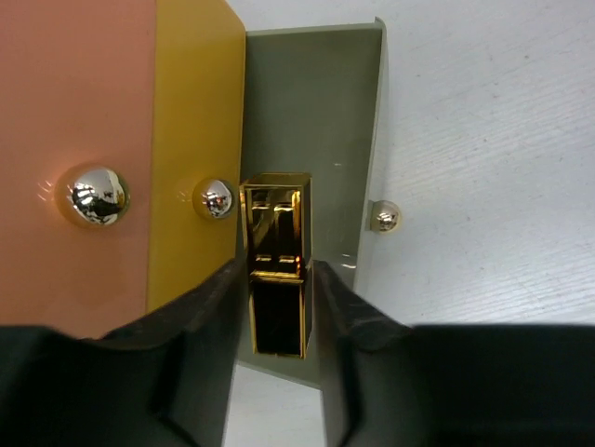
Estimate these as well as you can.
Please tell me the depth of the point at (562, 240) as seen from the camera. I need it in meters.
~0.254 meters
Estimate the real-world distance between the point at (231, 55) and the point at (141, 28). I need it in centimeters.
~7.0 centimeters
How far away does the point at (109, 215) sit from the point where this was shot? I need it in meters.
~0.127 meters
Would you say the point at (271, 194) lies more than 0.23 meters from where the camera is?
no
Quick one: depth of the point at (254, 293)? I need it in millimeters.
~145 millimeters
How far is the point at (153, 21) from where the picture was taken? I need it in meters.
~0.157 meters
